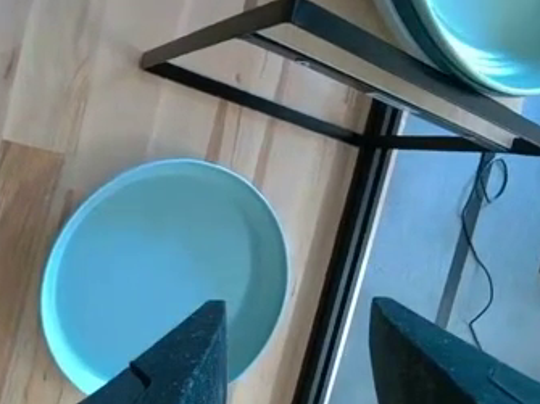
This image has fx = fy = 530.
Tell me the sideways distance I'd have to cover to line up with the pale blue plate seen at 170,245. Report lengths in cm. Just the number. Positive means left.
7.2
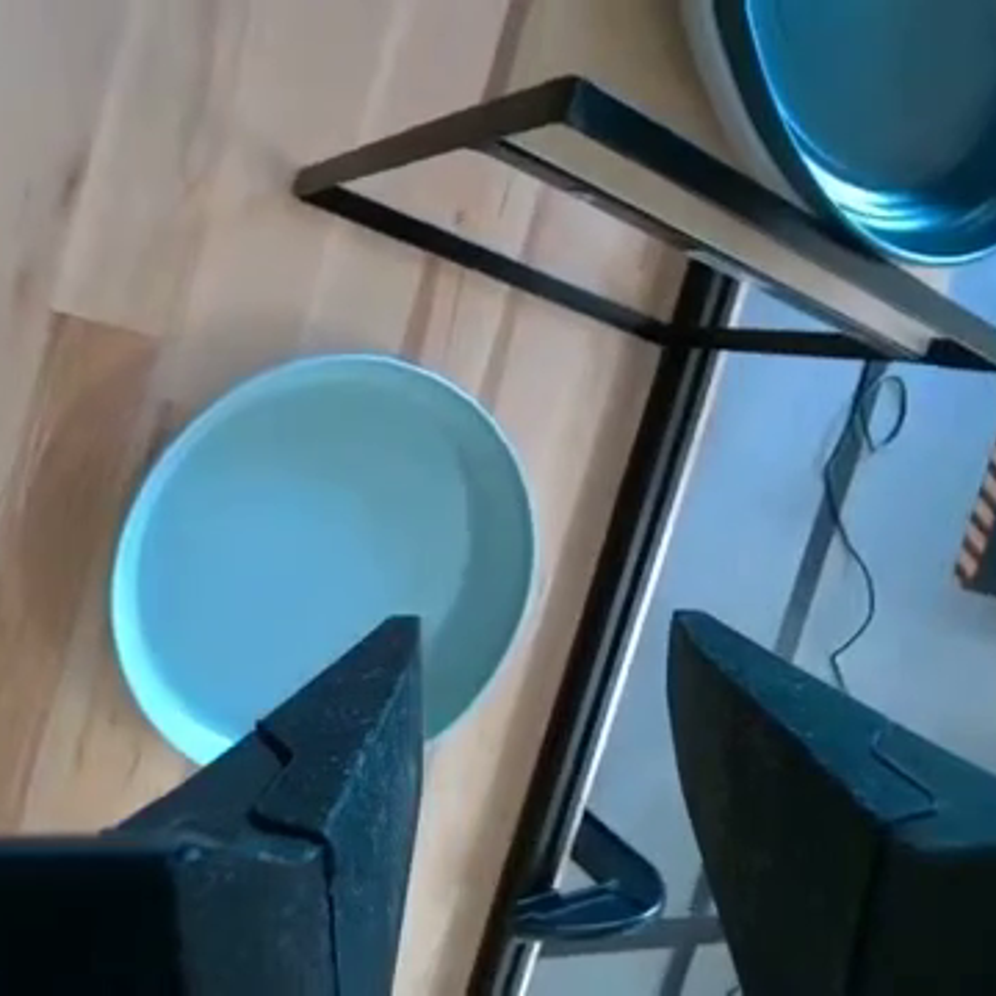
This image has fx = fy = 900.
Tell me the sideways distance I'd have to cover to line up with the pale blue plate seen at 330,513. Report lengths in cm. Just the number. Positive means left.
7.0
